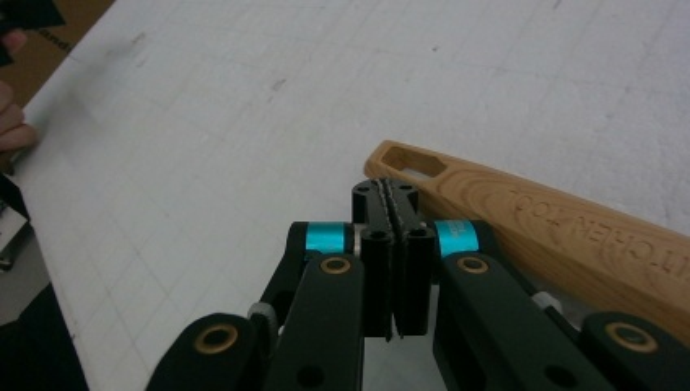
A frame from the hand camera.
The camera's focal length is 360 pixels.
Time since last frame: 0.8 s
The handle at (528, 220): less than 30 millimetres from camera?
No

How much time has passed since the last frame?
0.8 s have passed since the last frame.

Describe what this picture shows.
A black gripper with its jaws together is next to a wooden utensil handle on a white surface, with part of a person's hand at the left edge.

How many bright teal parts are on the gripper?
There are two bright teal parts on the gripper.

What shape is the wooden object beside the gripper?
Long and flat with a rounded end

